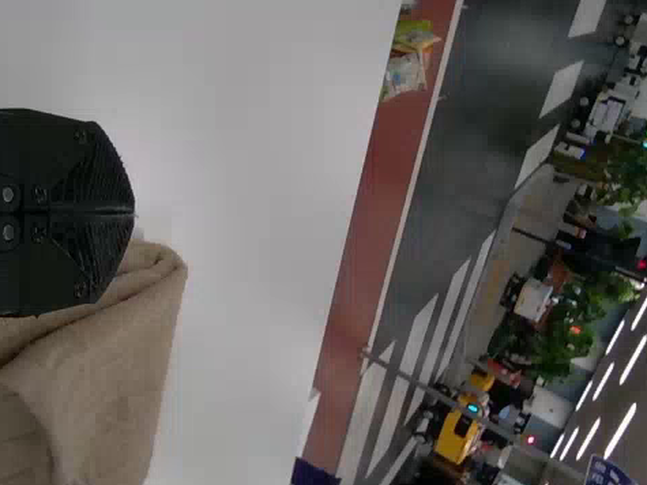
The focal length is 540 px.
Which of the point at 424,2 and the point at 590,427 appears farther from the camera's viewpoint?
the point at 590,427

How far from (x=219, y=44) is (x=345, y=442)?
14.911 ft

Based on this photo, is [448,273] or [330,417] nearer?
[330,417]

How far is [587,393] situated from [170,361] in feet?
39.530

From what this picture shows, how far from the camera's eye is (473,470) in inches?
376.90

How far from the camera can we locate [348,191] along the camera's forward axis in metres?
0.588

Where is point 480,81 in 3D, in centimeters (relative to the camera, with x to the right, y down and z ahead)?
(108.5, -112.2, 366.8)

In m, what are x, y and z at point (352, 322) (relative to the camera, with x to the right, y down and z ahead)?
(0.179, 0.501, 3.436)

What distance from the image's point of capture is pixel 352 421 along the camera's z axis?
14.643 ft

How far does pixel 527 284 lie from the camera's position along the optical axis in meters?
9.047

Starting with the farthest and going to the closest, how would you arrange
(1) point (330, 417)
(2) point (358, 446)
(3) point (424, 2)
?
(2) point (358, 446), (1) point (330, 417), (3) point (424, 2)

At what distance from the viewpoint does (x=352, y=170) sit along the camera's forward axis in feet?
1.894

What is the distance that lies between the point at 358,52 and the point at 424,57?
1656 millimetres

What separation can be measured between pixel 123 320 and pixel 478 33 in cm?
342.9

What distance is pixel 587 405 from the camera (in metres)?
10.670

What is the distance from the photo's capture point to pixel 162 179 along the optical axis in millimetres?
349

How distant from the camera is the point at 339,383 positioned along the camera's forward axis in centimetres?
373.9

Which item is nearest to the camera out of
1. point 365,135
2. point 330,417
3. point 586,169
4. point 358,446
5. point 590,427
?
point 365,135

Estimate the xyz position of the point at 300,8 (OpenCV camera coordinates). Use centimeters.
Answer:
(-1.7, -17.6, 39.2)

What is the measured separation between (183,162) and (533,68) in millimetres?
5198

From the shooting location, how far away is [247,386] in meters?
0.582

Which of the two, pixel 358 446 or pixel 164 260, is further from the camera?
pixel 358 446

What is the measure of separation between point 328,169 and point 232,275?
0.148 metres
